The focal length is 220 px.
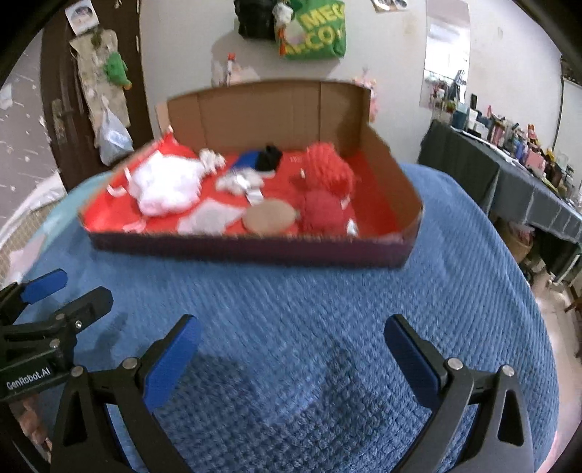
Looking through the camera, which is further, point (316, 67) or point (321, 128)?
point (316, 67)

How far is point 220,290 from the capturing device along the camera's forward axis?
0.176 metres

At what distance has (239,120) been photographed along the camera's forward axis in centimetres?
32.9

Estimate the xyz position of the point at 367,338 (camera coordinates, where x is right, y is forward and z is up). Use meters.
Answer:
(0.055, 0.145, -0.061)

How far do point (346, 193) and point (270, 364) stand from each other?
19.3 cm

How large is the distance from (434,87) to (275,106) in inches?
45.65

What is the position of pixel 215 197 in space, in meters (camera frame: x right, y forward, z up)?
(-0.096, 0.266, 0.070)

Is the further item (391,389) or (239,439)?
(391,389)

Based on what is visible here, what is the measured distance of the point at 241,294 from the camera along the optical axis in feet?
0.574

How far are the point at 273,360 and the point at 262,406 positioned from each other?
3.4 centimetres

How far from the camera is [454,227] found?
0.773ft

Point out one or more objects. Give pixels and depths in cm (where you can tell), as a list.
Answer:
- blue blanket [327,308]: 16.5 cm
- green tote bag [312,32]
- small white plush toy [239,181]: 25.7 cm
- red mesh puff [327,169]
- red plush rabbit [323,214]: 19.8 cm
- white mesh bath puff [166,188]

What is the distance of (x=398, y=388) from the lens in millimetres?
116

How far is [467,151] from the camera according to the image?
63.3 cm

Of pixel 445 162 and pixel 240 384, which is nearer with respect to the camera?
pixel 240 384

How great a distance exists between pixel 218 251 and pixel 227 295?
0.038 metres

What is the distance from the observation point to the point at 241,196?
10.50 inches

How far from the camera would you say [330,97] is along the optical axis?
0.289 m
